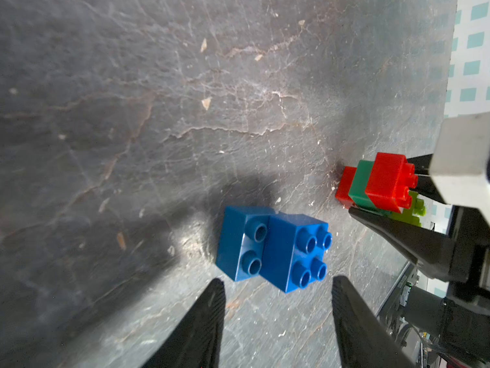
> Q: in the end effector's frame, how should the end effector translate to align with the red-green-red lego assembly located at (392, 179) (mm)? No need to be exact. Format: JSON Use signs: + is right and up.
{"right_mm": 84, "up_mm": 10}
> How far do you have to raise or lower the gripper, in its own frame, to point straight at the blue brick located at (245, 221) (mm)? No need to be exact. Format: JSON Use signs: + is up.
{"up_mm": 16}
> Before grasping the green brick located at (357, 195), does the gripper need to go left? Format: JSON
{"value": false}
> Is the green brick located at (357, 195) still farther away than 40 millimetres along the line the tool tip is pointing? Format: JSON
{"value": true}
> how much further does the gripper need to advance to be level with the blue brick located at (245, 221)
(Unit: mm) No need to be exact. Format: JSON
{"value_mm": 24}
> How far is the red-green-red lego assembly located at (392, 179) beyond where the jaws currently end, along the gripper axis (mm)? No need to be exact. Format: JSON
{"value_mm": 75}
